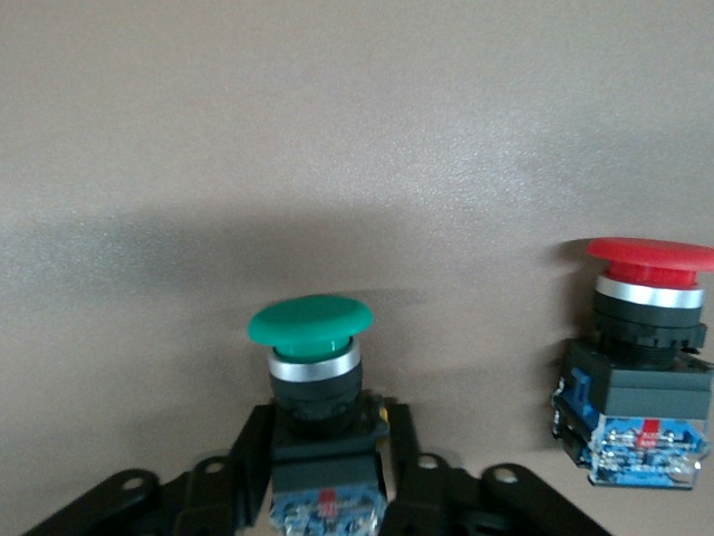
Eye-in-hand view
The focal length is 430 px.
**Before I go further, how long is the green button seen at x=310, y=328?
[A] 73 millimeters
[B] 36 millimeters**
B

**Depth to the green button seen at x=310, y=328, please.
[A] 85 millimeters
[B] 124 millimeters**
B

